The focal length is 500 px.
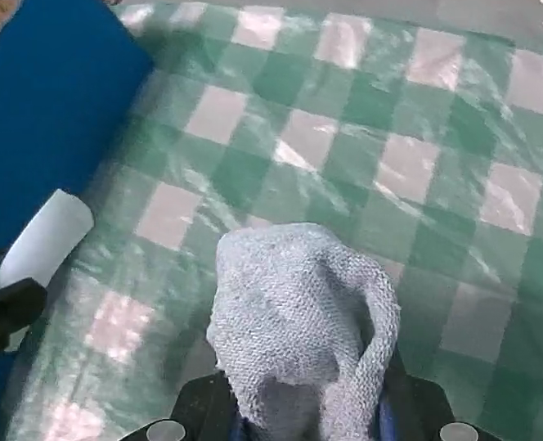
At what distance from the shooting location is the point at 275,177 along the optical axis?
0.943 ft

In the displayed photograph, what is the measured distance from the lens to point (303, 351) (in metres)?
0.09

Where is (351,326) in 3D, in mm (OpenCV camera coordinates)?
(16, 21, 99)

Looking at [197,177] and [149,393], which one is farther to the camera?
[197,177]

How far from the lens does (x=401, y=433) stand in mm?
78

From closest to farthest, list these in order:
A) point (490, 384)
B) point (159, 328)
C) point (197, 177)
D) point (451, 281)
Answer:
point (490, 384)
point (451, 281)
point (159, 328)
point (197, 177)

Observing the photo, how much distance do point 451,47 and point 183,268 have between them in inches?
7.89

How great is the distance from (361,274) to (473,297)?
0.539 feet

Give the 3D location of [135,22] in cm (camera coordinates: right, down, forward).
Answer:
(-10.8, -15.3, 36.5)

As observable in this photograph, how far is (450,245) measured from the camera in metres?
0.25

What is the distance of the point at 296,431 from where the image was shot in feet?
0.31

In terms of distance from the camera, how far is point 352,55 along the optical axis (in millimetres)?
294

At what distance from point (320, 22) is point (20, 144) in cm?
19.6

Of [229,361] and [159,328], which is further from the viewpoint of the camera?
[159,328]

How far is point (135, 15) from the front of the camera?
0.37m

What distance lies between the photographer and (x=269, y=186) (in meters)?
0.29

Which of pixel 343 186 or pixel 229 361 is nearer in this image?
pixel 229 361

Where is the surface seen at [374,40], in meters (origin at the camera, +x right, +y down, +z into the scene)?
(0.062, -0.110, 0.289)

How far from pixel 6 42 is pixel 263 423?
0.23 m

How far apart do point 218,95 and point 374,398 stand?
0.25 metres

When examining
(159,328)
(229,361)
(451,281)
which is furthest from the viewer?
(159,328)

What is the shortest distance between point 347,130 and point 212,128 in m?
0.08

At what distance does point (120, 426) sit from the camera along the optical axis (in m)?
0.25
